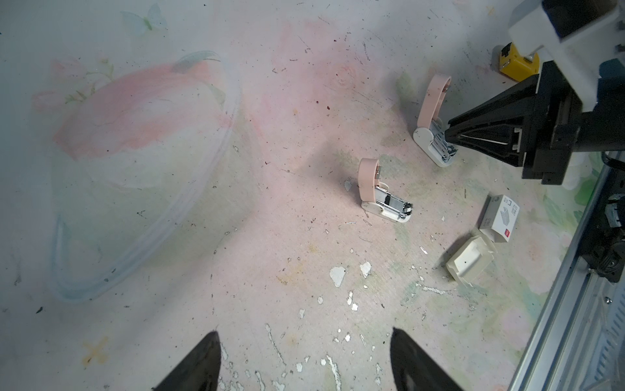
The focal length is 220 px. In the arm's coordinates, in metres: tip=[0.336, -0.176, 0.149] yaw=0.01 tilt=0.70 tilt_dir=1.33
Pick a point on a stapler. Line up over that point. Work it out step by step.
Stapler: pixel (431, 101)
Going straight down, the gripper lands at: (274, 294)
Gap right in the image: about 0.168 m
Gap up in the image: about 0.197 m
Image right, in the arm's axes = (cos(yaw), sin(yaw)) = (cos(0.01), sin(0.01)) = (1.000, 0.010)
Image up, in the arm's axes = (-sin(yaw), cos(yaw)) = (-0.010, 1.000)
Move = gap right * image right + gap up * image up = 0.168 * (1.000, 0.010) + 0.197 * (-0.010, 1.000) = (0.166, 0.199) m
New position = tip + move = (0.336, -0.176) + (0.166, 0.199) = (0.502, 0.023) m
Distance to move = sqrt(0.166^2 + 0.199^2) = 0.259 m
Lined up before moving (within 0.02 m)? 0.259 >= 0.02, so no
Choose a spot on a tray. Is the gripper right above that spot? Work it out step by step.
Tray: pixel (469, 262)
Going straight down, the gripper lands at: (274, 294)
Gap right in the image: about 0.247 m
Gap up in the image: about 0.030 m
Image right, in the arm's axes = (cos(yaw), sin(yaw)) = (cos(0.01), sin(0.01)) = (1.000, 0.010)
Image up, in the arm's axes = (-sin(yaw), cos(yaw)) = (-0.010, 1.000)
Move = gap right * image right + gap up * image up = 0.247 * (1.000, 0.010) + 0.030 * (-0.010, 1.000) = (0.247, 0.032) m
New position = tip + move = (0.336, -0.176) + (0.247, 0.032) = (0.583, -0.144) m
Distance to move = sqrt(0.247^2 + 0.032^2) = 0.249 m
Lined up (within 0.02 m)? 0.249 >= 0.02, so no
